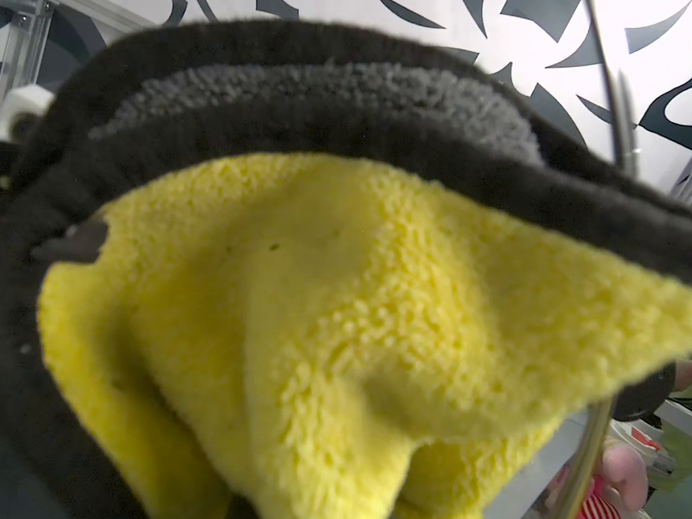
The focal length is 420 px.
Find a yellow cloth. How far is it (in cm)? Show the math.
Position in the image: (324, 341)
Endpoints: (54, 379), (638, 379)
Apparent size = 638 − 54 = 584 px
Actual size ≈ 8.8 cm
Distance from the camera = focal length × actual size / apparent size = 420 × 8.8 / 584 = 6.3 cm
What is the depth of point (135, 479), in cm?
7.7
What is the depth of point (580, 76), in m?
0.624
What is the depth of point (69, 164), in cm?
6.4
